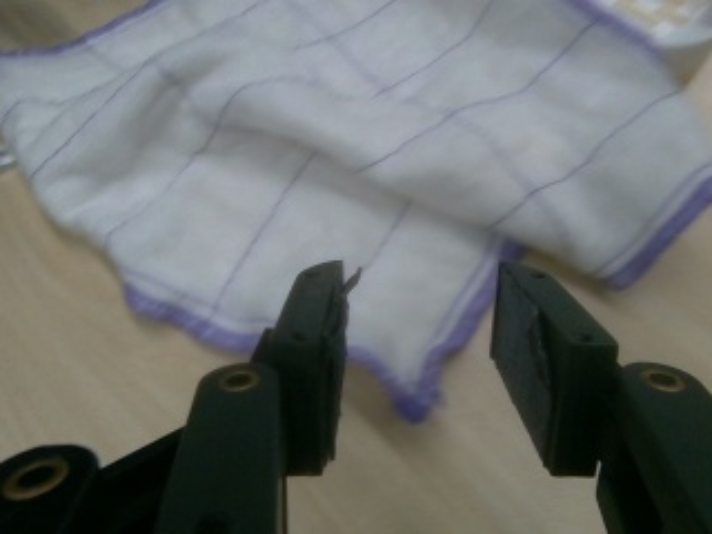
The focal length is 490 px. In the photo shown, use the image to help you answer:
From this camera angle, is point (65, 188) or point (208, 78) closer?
point (65, 188)

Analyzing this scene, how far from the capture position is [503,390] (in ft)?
0.504

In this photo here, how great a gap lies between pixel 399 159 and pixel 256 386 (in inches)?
5.76

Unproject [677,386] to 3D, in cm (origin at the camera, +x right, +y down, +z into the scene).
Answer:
(4.3, 1.6, 6.2)

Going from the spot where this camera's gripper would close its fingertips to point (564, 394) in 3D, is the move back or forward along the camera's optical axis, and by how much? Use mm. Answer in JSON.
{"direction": "back", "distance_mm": 45}

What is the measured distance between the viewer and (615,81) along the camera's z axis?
0.201 meters

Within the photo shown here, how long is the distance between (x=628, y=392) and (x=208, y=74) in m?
0.221

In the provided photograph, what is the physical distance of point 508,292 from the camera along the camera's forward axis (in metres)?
0.088

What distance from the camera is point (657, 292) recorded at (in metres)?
0.165

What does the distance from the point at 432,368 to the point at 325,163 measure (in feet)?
0.306

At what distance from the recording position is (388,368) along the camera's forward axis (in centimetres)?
16.0

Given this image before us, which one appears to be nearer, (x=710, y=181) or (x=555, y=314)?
(x=555, y=314)

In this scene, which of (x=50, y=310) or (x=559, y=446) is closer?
(x=559, y=446)

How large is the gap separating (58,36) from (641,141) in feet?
0.906

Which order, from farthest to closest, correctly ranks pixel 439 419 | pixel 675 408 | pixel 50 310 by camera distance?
pixel 50 310 > pixel 439 419 > pixel 675 408

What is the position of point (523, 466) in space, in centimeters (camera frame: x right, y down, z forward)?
(5.1, 6.0, 14.3)

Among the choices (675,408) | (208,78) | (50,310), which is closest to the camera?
(675,408)

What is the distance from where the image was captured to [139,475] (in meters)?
0.062

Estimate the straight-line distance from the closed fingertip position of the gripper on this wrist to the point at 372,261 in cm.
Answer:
6.6

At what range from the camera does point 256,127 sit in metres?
0.209

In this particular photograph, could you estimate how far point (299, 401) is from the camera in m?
0.073

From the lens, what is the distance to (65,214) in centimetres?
19.5

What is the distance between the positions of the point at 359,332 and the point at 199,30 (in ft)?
0.577

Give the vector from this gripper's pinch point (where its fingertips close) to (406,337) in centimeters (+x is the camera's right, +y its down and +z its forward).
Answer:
(0.4, 1.7, 5.2)

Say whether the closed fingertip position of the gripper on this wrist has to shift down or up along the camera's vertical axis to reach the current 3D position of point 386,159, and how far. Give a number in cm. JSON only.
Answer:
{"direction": "up", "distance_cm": 5.1}

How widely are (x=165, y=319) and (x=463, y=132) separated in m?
0.138

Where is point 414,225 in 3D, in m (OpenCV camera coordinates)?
(0.023, -0.016, 0.183)
